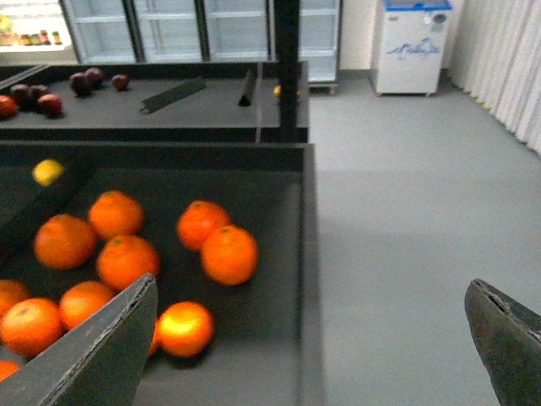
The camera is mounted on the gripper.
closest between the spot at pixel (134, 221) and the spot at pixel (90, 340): the spot at pixel (90, 340)
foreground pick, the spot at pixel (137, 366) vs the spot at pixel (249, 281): the spot at pixel (137, 366)
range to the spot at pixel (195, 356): 51.3 centimeters
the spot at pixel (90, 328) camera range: 7.7 centimeters
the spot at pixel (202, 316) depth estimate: 51.0 centimeters
